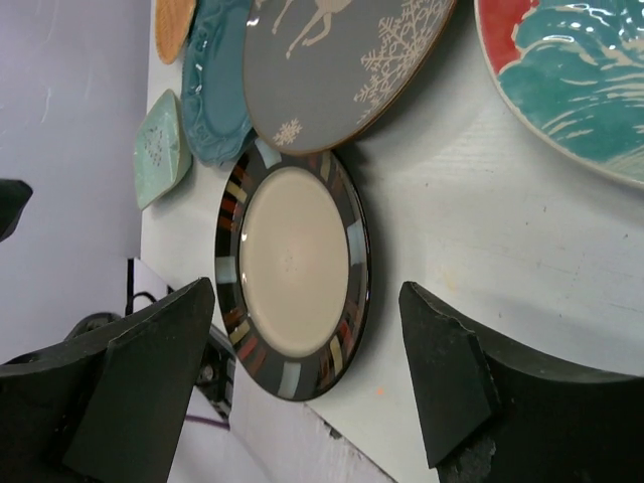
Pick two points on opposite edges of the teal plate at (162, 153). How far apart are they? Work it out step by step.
Actual size ≈ 13.6 cm
Opposite edges: (159, 98), (164, 194)
Size in the image = √((164 − 159)² + (194 − 98)²) = 96 px
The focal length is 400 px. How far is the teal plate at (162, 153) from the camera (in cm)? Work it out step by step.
Distance from the camera = focal length × actual size ÷ size in the image = 400 × 13.6 ÷ 96 = 56.7 cm
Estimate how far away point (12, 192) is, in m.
0.306
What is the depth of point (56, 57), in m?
0.630
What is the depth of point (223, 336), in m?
0.466
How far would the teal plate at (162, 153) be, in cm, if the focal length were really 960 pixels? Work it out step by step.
Distance from the camera = focal length × actual size ÷ size in the image = 960 × 13.6 ÷ 96 = 136.0 cm
